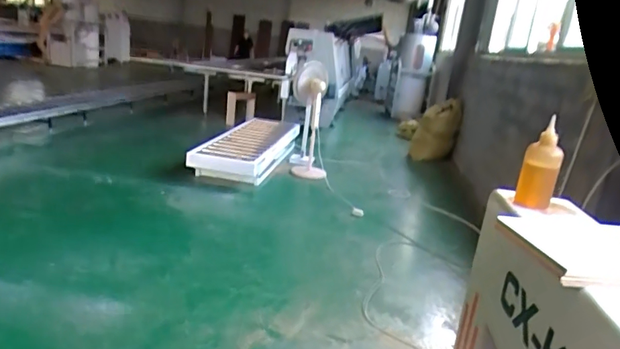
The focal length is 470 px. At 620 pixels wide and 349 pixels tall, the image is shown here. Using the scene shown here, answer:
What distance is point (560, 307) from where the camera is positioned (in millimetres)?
551

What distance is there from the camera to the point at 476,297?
87.9 centimetres

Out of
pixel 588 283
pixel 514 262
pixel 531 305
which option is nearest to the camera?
pixel 588 283

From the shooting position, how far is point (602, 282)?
20.94 inches

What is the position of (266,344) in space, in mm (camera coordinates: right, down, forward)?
(-233, 914, 2513)

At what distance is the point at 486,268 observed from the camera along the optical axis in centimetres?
85.3

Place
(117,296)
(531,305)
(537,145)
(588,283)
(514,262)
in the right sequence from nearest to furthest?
(588,283) < (531,305) < (514,262) < (537,145) < (117,296)

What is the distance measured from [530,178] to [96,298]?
2344mm

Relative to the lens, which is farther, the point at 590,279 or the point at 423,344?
the point at 423,344

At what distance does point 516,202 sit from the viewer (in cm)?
83.9

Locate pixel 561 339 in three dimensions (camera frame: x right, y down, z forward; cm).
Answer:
(29.2, 19.2, 54.4)

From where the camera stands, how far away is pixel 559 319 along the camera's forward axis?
0.554 metres

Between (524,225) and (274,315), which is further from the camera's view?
(274,315)

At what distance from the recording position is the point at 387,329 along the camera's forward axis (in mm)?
2631

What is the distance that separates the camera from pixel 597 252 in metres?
0.599

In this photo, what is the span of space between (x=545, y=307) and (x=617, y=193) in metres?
1.865

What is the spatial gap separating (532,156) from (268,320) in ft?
6.729

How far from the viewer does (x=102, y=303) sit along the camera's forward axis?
8.111ft

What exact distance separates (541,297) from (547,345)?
70mm

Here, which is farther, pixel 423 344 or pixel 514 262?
pixel 423 344

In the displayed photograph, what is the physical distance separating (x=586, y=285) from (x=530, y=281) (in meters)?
0.140

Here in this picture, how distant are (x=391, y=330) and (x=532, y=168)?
2072 mm

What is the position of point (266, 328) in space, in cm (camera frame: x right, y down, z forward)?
(-23.7, 83.1, 252.3)
